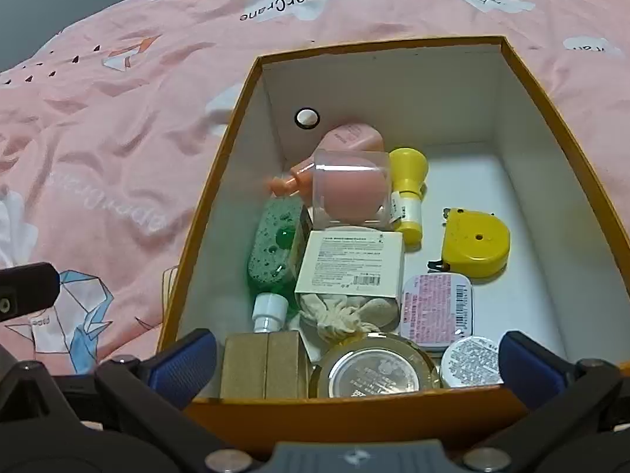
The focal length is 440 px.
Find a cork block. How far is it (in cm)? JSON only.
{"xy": [264, 366], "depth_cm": 22.4}
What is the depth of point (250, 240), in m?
0.302
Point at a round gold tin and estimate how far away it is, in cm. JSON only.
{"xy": [375, 372], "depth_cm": 24.6}
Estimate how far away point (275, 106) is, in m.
0.387
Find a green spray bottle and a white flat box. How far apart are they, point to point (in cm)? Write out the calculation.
Green spray bottle: pixel (275, 248), depth ≈ 29.3 cm
White flat box: pixel (352, 266), depth ≈ 29.7 cm
Offset across the image ≈ 5.3 cm
Depth offset = 29.7 - 29.3 = 0.4 cm
Distance = sqrt(offset across the image^2 + depth offset^2) = sqrt(5.3^2 + 0.4^2) = 5.3 cm
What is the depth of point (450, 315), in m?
0.275
